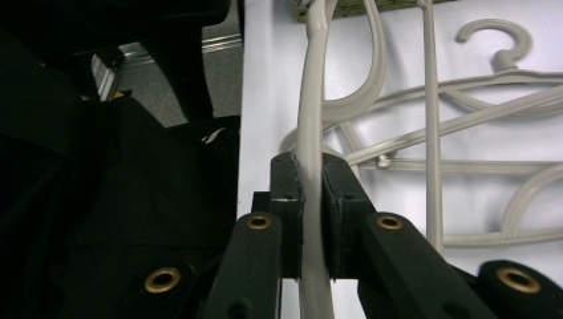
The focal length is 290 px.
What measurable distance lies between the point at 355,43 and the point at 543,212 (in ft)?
0.768

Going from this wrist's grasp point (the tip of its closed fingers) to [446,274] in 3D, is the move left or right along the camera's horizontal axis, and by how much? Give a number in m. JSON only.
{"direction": "right", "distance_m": 0.022}

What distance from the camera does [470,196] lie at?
222mm

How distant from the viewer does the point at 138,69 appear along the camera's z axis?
153.8cm

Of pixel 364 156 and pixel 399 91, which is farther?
pixel 399 91

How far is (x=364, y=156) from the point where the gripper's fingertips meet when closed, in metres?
0.127

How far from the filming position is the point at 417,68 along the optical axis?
0.963 ft

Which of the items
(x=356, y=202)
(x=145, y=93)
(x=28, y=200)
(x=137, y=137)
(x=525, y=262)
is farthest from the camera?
(x=145, y=93)

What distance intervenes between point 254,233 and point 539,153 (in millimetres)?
269

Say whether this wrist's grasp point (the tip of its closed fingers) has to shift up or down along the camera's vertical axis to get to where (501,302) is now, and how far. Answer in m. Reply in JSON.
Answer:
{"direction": "down", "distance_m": 0.018}

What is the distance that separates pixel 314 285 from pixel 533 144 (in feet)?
0.837

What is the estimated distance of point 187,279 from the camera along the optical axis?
56mm

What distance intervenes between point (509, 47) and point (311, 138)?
31.7 cm

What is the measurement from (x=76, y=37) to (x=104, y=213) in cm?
26.6

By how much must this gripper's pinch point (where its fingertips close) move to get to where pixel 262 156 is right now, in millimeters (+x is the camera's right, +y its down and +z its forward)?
(-26, -9, 160)

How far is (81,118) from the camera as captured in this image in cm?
27.9

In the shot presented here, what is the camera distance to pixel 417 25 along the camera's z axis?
0.324m

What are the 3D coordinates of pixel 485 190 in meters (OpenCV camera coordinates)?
(0.158, 0.024, 0.222)

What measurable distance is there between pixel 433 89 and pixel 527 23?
157mm

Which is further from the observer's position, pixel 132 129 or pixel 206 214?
pixel 132 129

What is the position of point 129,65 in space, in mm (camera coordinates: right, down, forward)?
(-831, -513, 1576)

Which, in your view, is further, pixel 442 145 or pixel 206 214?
pixel 206 214

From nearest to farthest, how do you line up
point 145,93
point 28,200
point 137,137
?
1. point 28,200
2. point 137,137
3. point 145,93

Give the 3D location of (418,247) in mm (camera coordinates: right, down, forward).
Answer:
(29, 19, 61)

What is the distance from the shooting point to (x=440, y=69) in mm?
288

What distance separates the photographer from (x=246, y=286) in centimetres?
5.2

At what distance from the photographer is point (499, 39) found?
0.964ft
